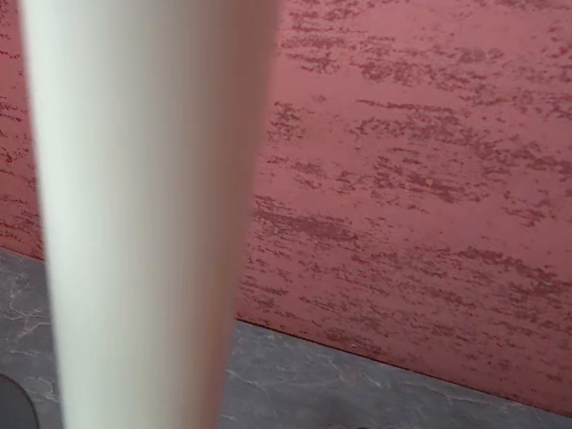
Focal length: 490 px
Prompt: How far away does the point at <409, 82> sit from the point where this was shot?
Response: 0.370 meters

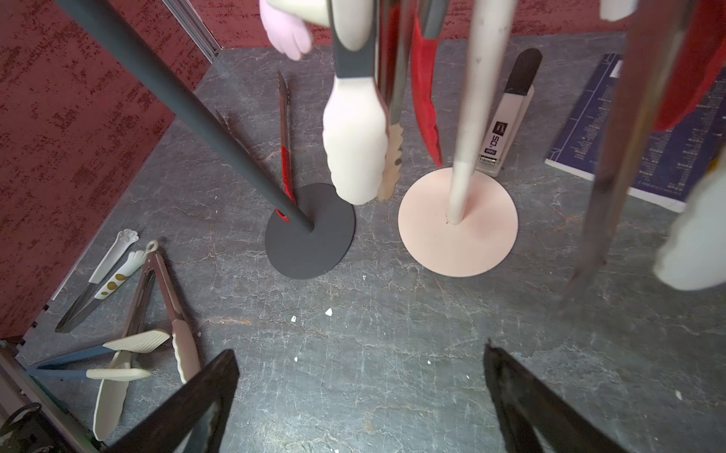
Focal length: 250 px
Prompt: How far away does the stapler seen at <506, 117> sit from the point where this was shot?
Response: 0.311 meters

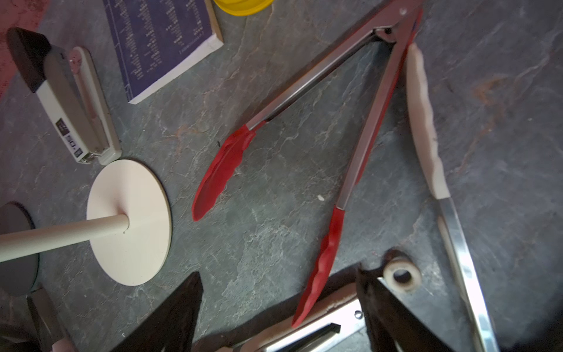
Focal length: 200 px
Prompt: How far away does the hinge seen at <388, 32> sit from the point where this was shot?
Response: 0.138 meters

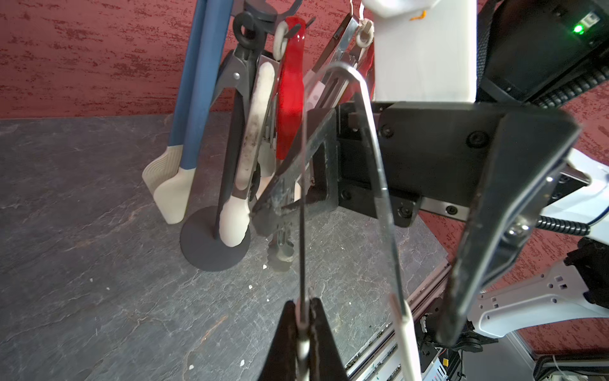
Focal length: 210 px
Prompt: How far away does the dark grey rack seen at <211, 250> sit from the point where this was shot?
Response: 0.441 meters

